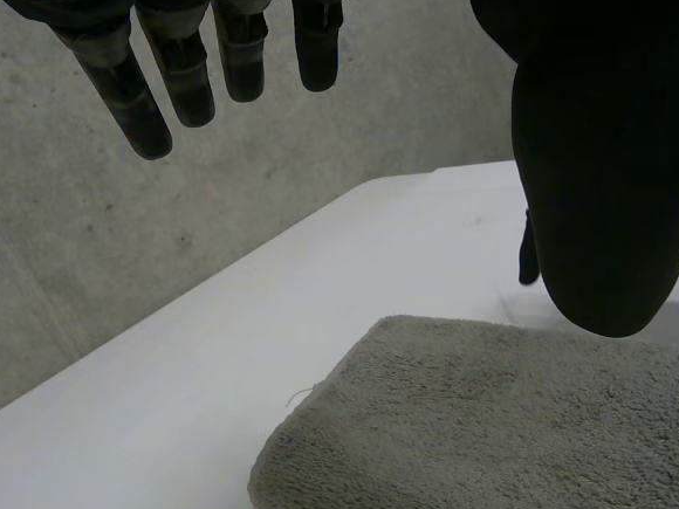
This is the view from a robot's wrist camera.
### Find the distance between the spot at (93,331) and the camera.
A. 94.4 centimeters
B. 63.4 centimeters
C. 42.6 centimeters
B.

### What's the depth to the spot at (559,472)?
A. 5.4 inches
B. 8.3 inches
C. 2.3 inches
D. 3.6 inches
B.

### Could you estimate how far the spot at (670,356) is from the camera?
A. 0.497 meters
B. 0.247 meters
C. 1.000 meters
B.

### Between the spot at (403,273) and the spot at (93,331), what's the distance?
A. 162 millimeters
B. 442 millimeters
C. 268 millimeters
B.

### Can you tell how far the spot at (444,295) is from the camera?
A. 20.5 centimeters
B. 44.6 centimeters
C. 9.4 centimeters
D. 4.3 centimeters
B.

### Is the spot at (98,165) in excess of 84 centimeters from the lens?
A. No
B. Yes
A.

